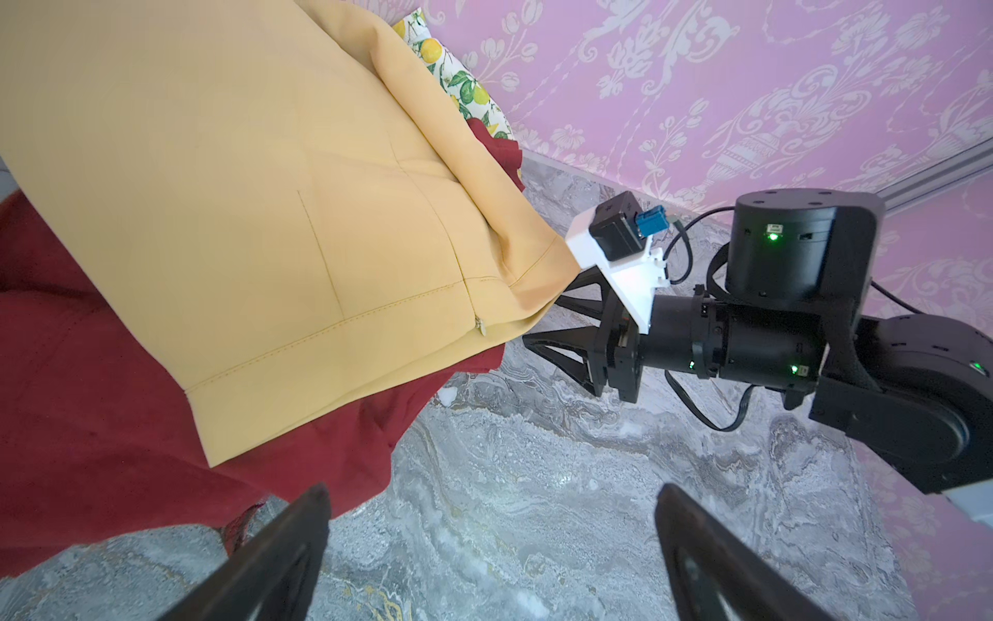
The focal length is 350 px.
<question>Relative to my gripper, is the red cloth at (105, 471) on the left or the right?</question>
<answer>left</answer>
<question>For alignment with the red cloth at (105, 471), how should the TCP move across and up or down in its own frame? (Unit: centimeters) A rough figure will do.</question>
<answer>left by 19 cm, then down by 6 cm</answer>
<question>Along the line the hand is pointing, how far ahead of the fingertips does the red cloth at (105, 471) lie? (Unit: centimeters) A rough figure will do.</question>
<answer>6 cm</answer>
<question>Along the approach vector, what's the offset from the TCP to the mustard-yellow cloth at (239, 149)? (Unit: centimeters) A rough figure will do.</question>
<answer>16 cm</answer>
